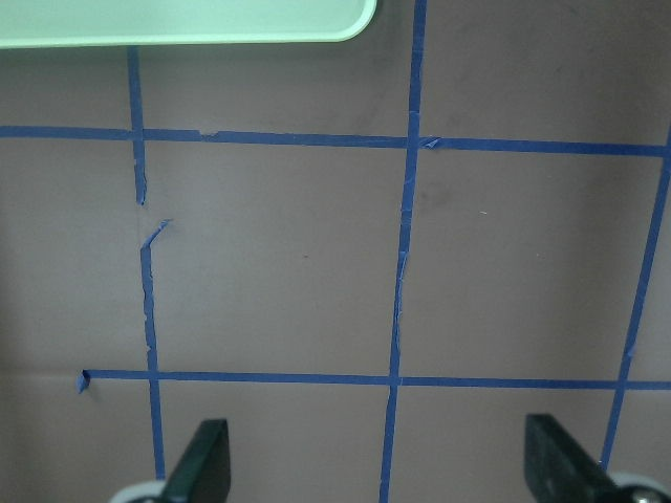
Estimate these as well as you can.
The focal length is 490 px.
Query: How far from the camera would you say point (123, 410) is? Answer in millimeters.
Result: Approximately 500mm.
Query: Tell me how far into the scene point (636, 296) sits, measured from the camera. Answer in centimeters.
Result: 47.9cm, roughly.
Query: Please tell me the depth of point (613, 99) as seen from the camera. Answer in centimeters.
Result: Close to 42.8cm.
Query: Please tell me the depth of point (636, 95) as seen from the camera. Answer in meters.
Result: 0.428m or so.
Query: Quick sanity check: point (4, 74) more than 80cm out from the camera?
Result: nope
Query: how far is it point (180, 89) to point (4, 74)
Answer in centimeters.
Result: I get 15.0cm.
